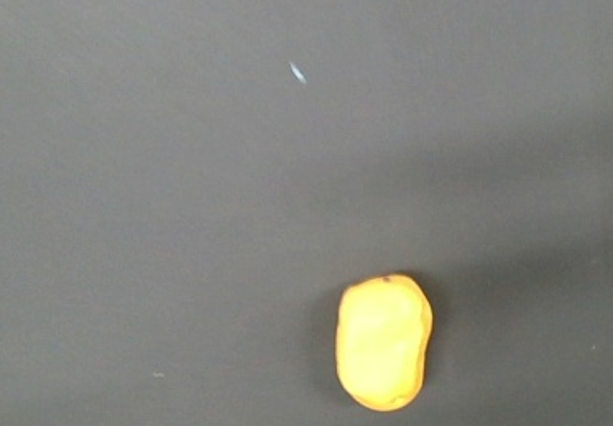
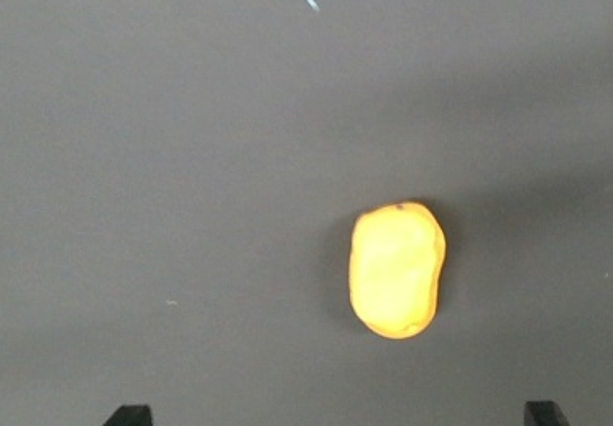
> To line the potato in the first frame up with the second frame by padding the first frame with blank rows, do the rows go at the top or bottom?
Bottom.
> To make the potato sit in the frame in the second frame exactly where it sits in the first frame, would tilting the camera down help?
No.
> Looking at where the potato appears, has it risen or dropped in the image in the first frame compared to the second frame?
Dropped.
